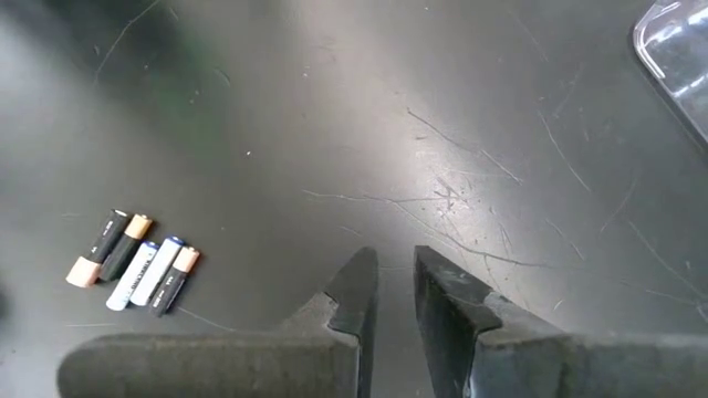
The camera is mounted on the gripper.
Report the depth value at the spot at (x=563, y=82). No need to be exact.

23 cm

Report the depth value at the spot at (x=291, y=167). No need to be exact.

23 cm

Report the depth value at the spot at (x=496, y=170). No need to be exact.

22 cm

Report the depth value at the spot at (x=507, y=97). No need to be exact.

23 cm

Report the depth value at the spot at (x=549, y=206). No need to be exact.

21 cm

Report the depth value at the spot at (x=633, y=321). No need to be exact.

20 cm

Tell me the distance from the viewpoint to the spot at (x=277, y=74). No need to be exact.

25 cm

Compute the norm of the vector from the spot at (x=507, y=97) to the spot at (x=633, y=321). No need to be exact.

15 cm

